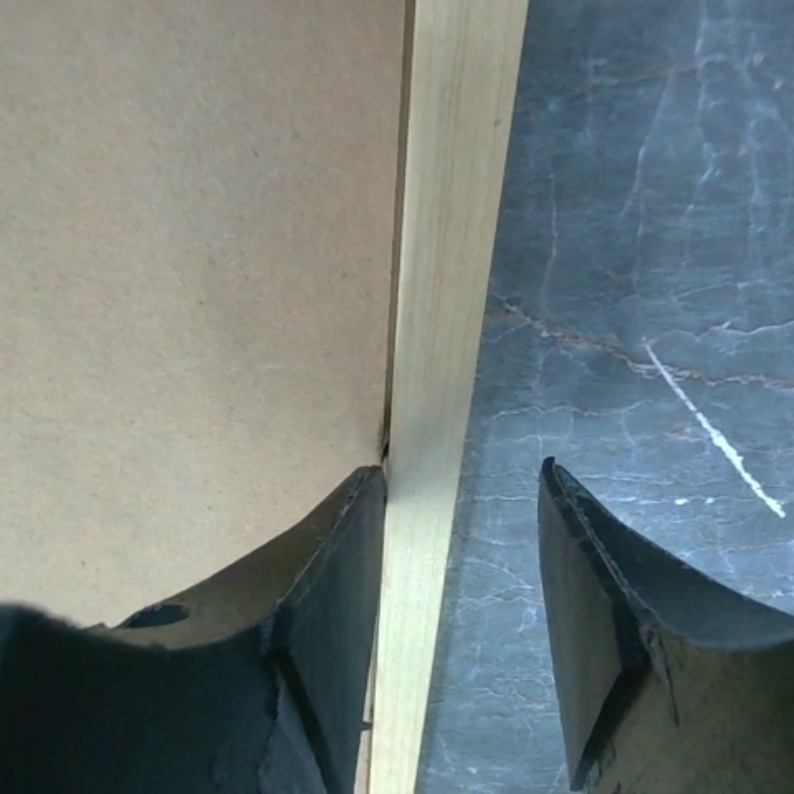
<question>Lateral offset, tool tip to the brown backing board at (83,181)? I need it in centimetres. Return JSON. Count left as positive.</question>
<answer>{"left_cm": 6.4}</answer>
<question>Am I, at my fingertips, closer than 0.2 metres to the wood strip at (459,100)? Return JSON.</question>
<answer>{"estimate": true}</answer>
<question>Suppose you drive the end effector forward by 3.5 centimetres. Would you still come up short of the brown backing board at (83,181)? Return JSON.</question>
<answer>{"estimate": false}</answer>
